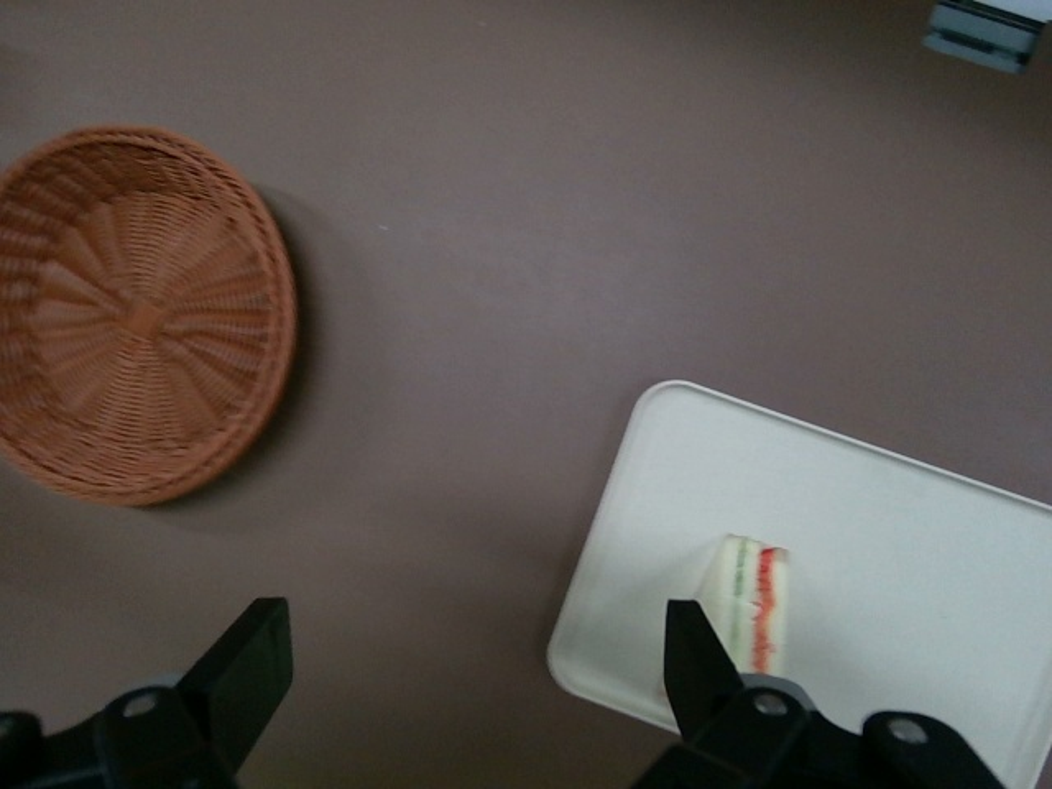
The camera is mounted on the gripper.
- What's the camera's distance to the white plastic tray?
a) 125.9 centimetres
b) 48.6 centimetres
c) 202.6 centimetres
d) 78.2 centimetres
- b
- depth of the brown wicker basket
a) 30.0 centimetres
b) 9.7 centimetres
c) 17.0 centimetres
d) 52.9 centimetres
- d
